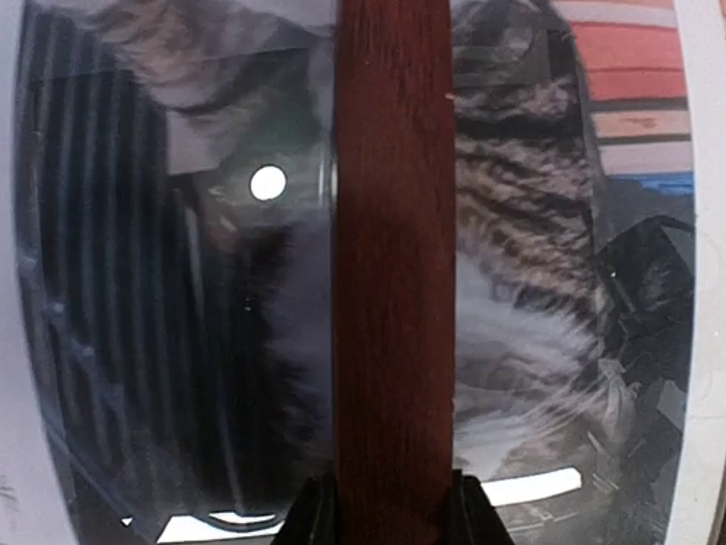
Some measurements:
camera depth of point (563, 95): 12.1 cm
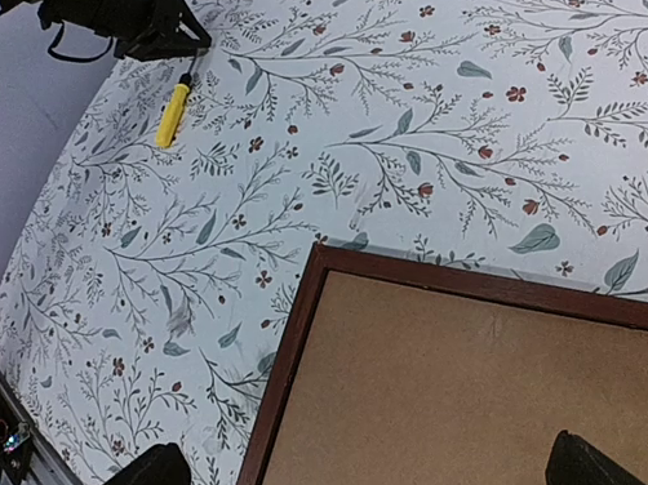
camera depth of point (331, 281): 30.7 cm
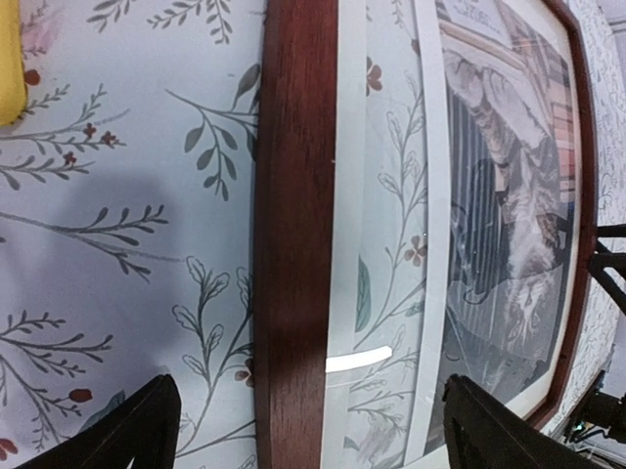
camera depth of point (70, 234): 8.2 cm
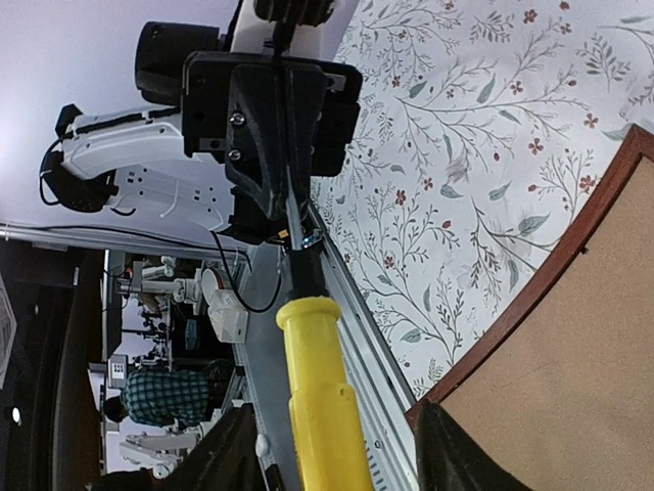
camera depth of point (45, 395): 320.7 cm
